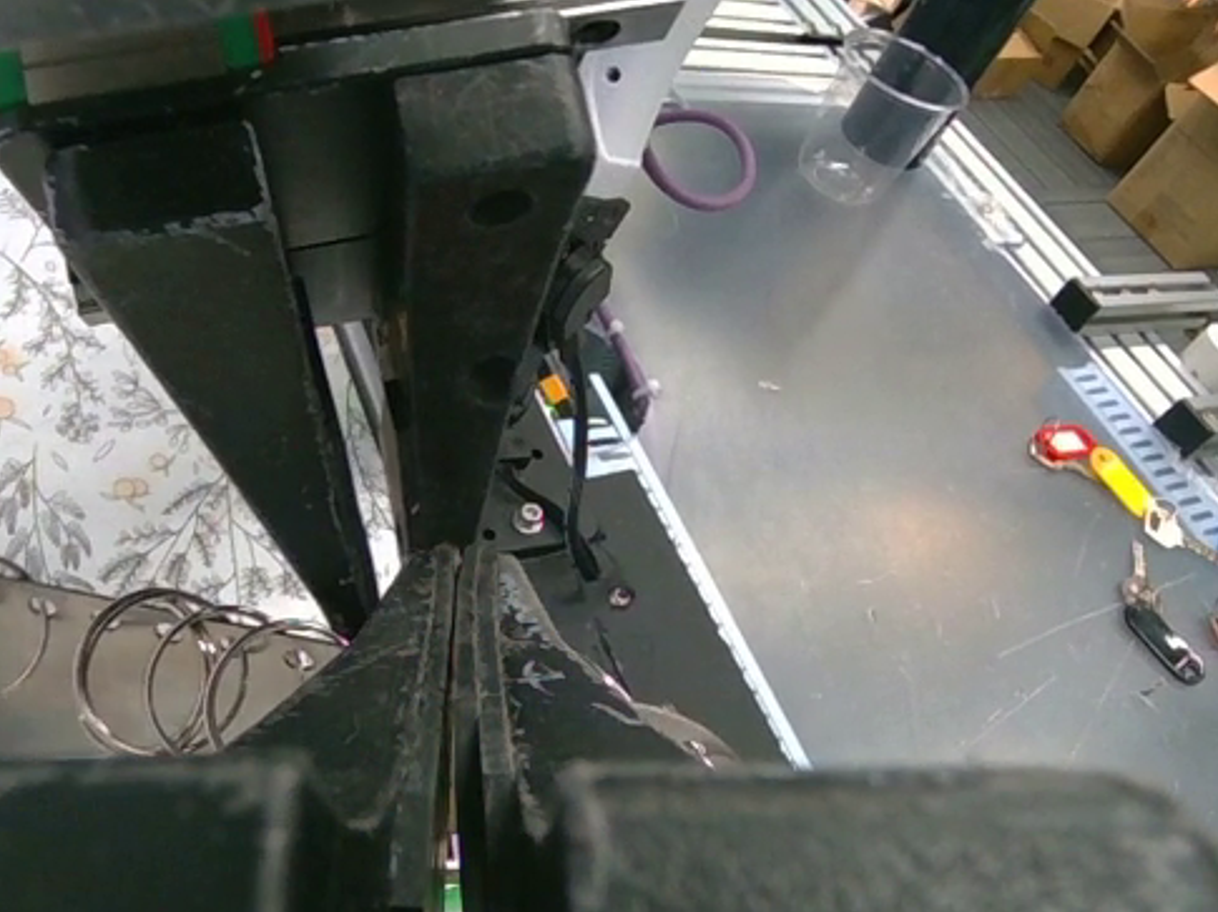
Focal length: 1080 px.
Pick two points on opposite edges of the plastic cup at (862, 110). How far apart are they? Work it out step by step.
Physical size ≈ 8.4 cm
Edges: (832, 84), (918, 158)
Size in pixels = √((918 − 832)² + (158 − 84)²) = 113 px
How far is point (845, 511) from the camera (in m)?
0.56
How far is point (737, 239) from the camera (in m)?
0.69
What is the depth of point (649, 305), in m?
0.63
